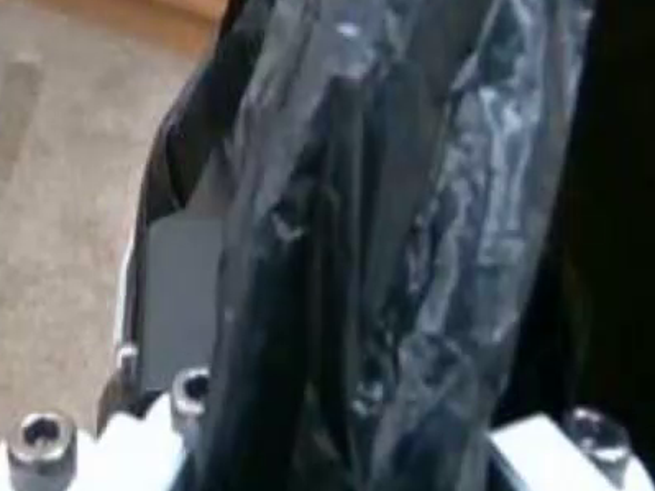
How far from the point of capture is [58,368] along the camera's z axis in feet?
2.33

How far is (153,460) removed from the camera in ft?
0.28

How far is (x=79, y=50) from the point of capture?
1070 mm

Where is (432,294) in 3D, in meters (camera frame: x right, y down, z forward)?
(0.010, 0.004, 0.082)

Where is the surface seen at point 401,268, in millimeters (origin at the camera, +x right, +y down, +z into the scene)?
(7, 2, 82)

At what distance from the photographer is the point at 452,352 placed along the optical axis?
3.23 inches

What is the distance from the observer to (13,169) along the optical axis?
85.8 centimetres

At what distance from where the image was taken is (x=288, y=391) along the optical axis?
83 millimetres

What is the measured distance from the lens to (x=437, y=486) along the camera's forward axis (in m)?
0.08

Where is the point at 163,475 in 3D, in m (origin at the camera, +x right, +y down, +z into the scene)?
(-0.017, 0.018, 0.084)

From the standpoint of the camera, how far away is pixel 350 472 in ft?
0.26

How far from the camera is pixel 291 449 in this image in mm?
84
